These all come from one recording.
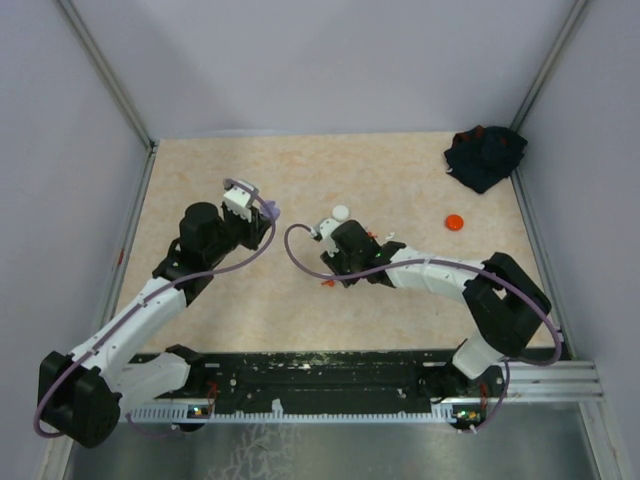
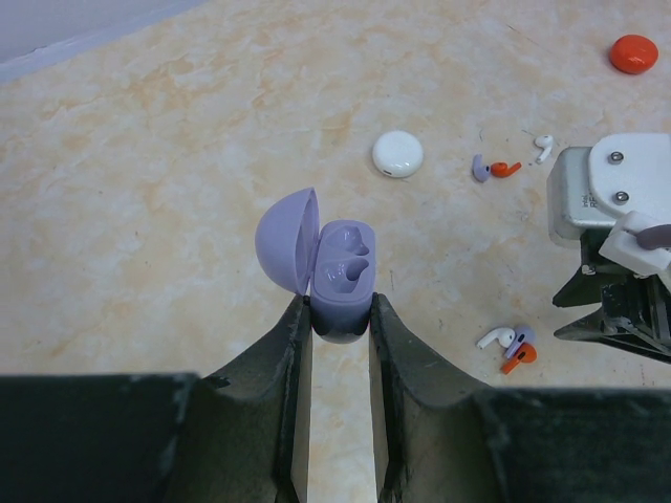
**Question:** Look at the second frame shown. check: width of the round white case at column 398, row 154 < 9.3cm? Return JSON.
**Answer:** {"result": true}

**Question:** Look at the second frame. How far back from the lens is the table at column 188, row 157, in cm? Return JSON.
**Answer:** {"result_cm": 40.8}

